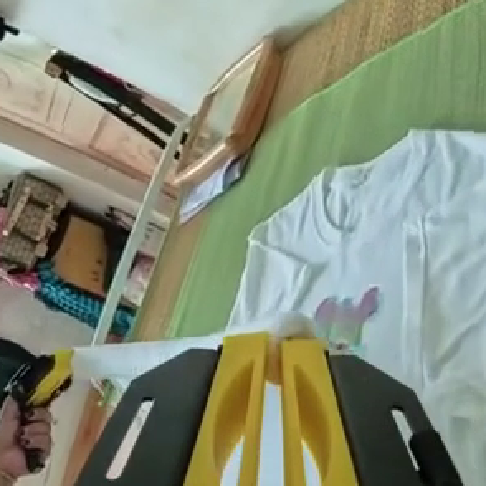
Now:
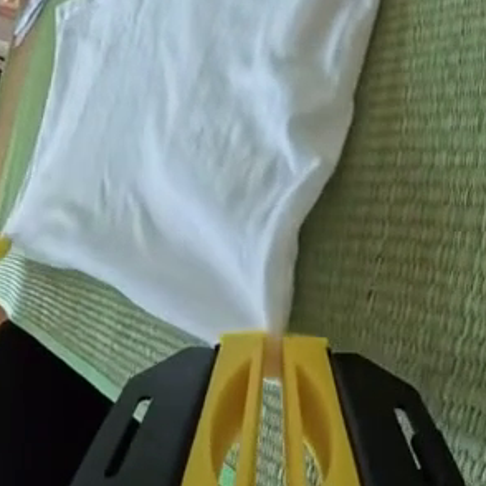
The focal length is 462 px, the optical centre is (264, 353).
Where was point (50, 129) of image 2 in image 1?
[248, 317]
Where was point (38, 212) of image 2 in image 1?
hidden
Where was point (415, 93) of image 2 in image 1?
out of view
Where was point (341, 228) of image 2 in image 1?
out of view
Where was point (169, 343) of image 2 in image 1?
out of view
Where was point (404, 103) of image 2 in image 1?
out of view
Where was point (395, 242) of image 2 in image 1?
out of view
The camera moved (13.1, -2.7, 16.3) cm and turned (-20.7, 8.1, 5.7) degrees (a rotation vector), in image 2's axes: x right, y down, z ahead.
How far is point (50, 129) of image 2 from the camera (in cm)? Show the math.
Match in image 1: (248, 317)
Lens distortion: too large to triangulate
Depth ≈ 53.1 cm
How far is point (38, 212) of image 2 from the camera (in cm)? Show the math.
Match in image 1: hidden, so can't triangulate
Depth ≈ 51.1 cm
